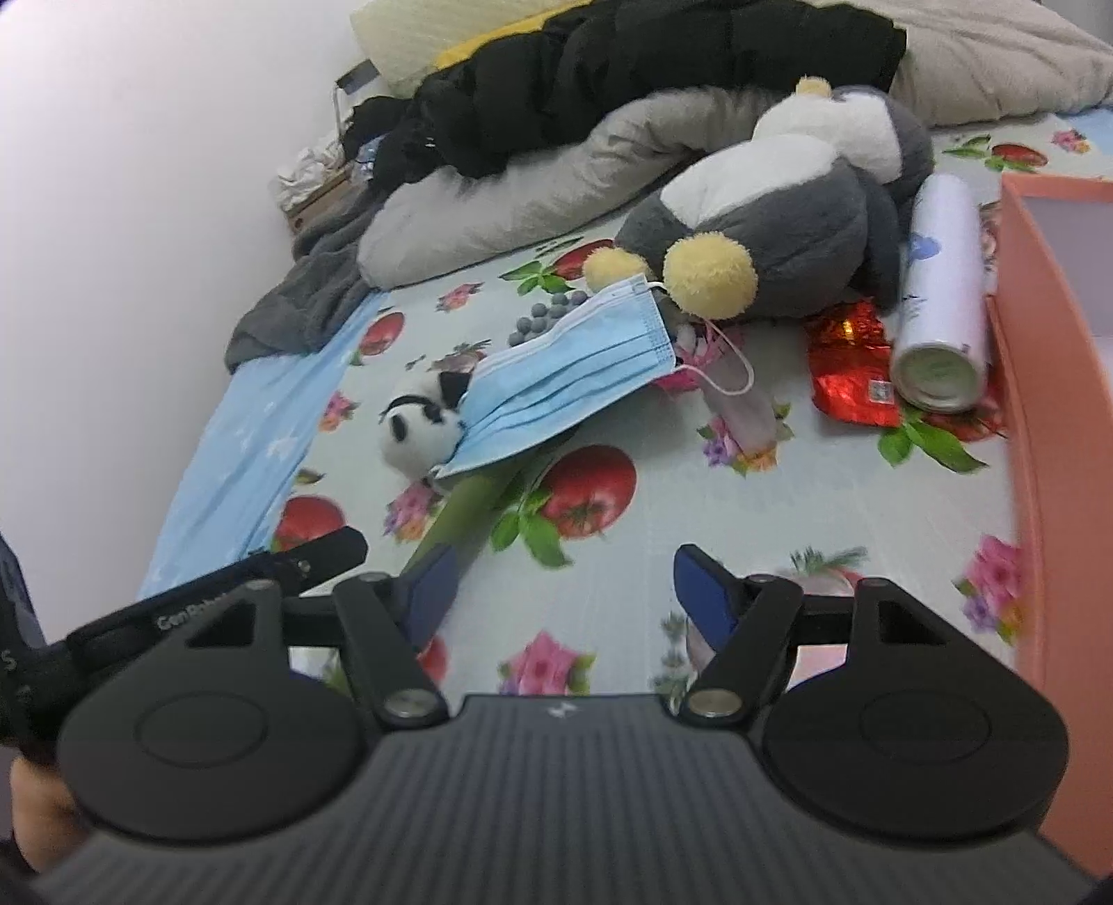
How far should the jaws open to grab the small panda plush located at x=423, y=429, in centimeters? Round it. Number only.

6

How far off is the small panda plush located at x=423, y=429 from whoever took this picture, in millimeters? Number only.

358

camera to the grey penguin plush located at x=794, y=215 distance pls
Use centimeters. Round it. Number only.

25

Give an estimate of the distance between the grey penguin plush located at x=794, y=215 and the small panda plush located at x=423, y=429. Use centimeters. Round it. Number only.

28

